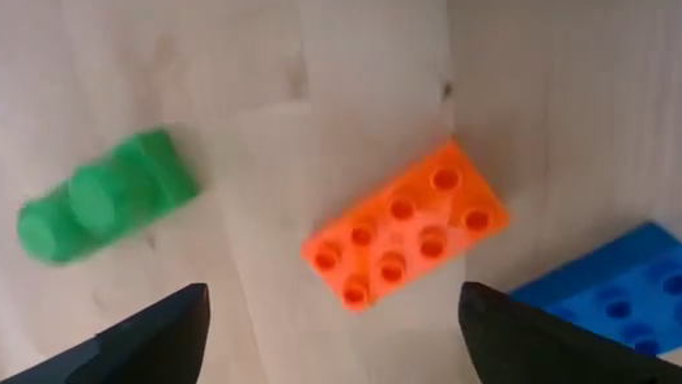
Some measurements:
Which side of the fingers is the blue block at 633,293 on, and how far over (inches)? Roughly 3.5 in right for the blue block at 633,293.
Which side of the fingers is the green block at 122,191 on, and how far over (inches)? Roughly 2.9 in left for the green block at 122,191.
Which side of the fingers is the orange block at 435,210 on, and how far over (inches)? Roughly 1.2 in right for the orange block at 435,210.
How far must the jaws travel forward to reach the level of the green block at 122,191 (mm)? Roughly 43 mm ahead of the tips.
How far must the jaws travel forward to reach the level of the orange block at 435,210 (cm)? 2.8 cm along the approach axis.
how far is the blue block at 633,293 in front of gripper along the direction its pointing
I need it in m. Around 0.016 m to go.
